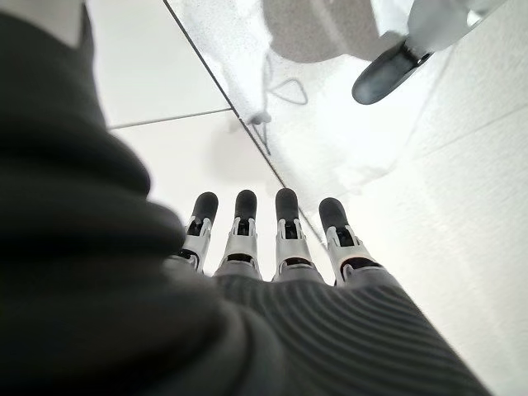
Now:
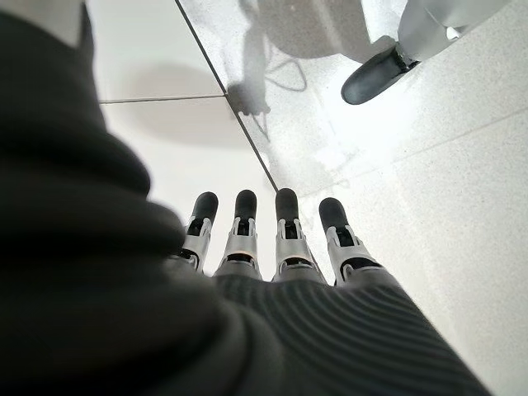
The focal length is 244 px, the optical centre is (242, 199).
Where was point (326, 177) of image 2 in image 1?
[343, 182]
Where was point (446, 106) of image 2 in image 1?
[465, 97]
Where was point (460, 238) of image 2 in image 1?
[495, 234]
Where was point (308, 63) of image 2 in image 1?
[314, 68]
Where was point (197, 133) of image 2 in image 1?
[208, 149]
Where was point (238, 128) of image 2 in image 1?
[247, 138]
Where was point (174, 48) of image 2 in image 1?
[178, 67]
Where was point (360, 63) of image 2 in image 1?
[368, 62]
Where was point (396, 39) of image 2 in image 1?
[405, 33]
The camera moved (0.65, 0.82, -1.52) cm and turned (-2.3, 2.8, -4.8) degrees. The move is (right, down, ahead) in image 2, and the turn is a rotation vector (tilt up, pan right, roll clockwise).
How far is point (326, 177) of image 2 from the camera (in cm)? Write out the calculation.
Match in image 1: (343, 182)
Lens distortion: small
Corrected for the turn = (343, 182) rotated by (2.3, -2.8, 4.8) degrees = (331, 180)
Parallax in x = 331 − 326 = 5 px, too small to triangulate
Depth ≈ 59.2 cm
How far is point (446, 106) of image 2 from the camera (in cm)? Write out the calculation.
Match in image 1: (465, 97)
Lens distortion: small
Corrected for the turn = (465, 97) rotated by (2.3, -2.8, 4.8) degrees = (455, 108)
Parallax in x = 455 − 446 = 9 px, too small to triangulate
Depth ≈ 49.0 cm
